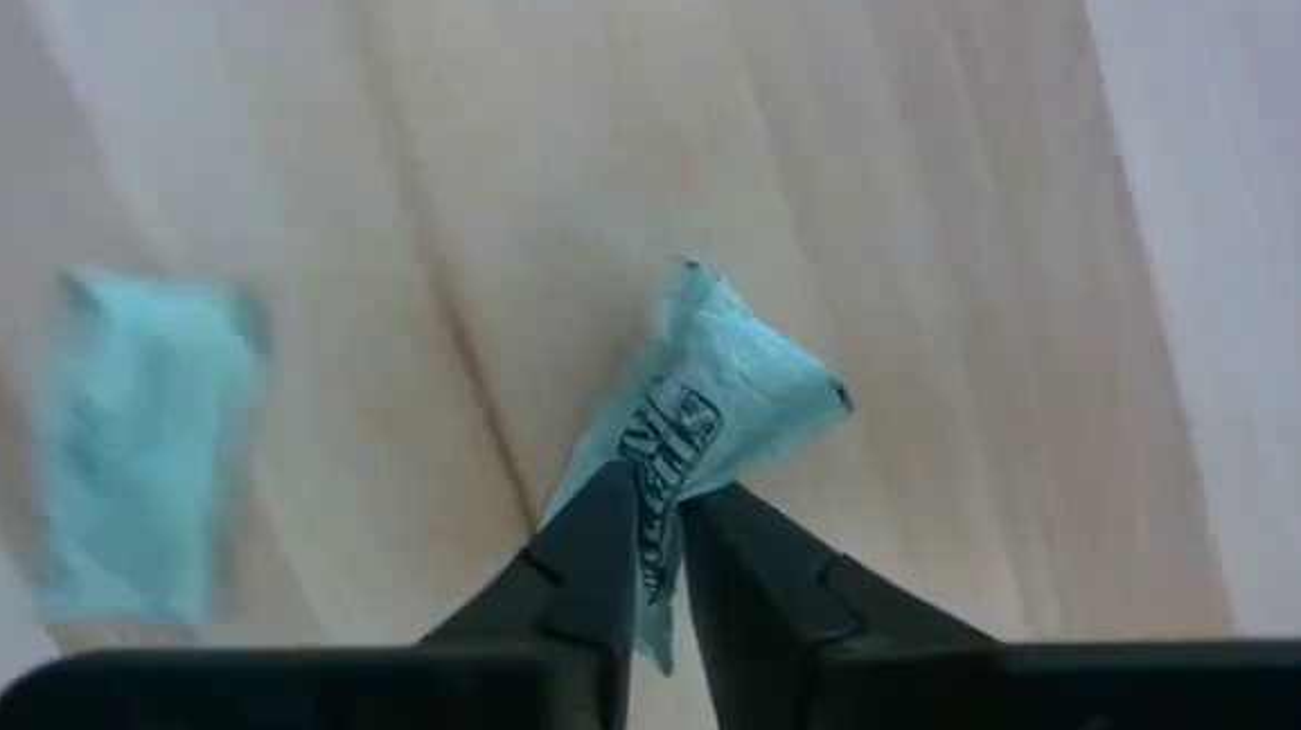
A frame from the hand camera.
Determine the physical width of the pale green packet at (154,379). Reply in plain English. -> About 3.1 centimetres.
